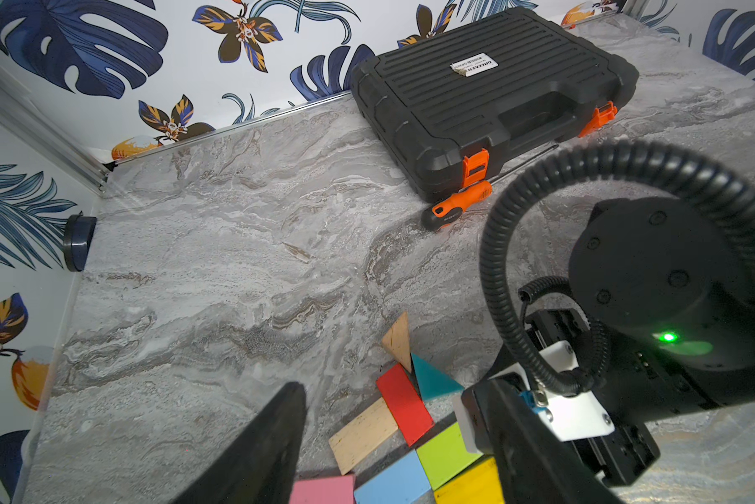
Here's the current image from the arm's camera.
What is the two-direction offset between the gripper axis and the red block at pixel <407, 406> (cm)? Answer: 1 cm right, then 17 cm down
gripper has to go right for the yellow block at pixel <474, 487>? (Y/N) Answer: Y
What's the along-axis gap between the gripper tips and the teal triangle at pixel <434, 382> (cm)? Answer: 12 cm
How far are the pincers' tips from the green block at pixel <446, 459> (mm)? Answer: 204 mm
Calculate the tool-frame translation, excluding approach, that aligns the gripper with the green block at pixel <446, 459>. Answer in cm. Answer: 4 cm right, then 18 cm down
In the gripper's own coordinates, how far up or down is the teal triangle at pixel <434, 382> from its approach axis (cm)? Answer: 15 cm down
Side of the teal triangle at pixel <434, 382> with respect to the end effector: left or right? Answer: Right
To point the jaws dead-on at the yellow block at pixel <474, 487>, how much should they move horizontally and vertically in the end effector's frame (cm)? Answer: 6 cm right, then 19 cm down
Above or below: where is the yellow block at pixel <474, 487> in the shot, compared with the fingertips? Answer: Below
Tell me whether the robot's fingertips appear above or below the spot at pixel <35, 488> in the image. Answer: Above
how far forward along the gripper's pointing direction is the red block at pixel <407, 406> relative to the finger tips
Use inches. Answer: 4 in
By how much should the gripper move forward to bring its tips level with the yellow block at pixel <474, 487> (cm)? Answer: 6 cm
